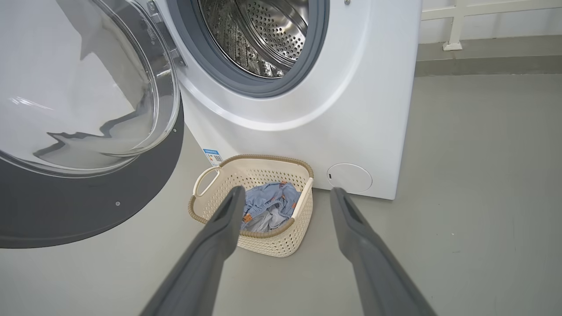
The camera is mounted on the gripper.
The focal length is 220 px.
the spot at [318, 123] or the spot at [248, 105] nearer camera: spot at [318, 123]
closest between the spot at [261, 216] and the spot at [427, 14]: spot at [261, 216]
the spot at [276, 255] depth (cm): 46.0
the spot at [200, 37] camera depth (cm): 47.3
camera depth of the spot at [203, 91] (cm): 54.1
3D distance between the spot at [248, 105] and the spot at [427, 14] (cm): 85.5
